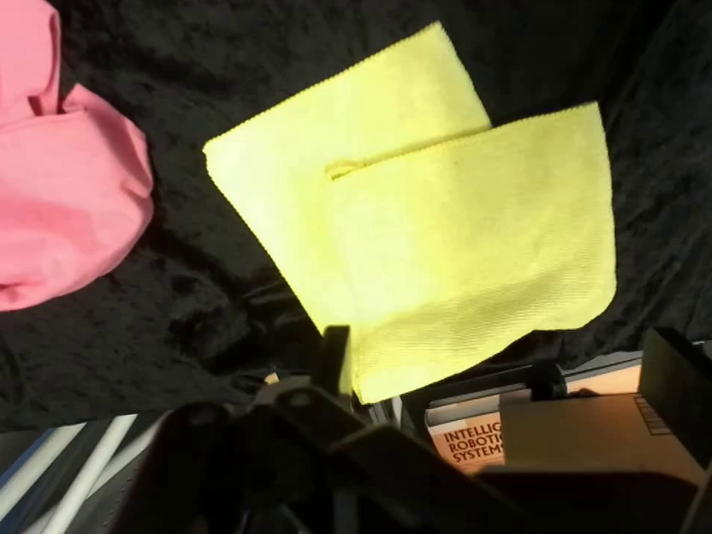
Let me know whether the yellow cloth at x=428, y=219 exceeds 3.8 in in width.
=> yep
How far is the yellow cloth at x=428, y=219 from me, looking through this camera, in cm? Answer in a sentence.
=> The estimated depth of the yellow cloth at x=428, y=219 from the camera is 31.5 cm.
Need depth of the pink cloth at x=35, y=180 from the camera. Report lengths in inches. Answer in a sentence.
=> Relative to the camera, the pink cloth at x=35, y=180 sits at a depth of 12.0 in.
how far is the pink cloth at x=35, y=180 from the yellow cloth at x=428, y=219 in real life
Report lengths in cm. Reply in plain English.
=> Straight-line distance, the yellow cloth at x=428, y=219 to the pink cloth at x=35, y=180: 22.1 cm.
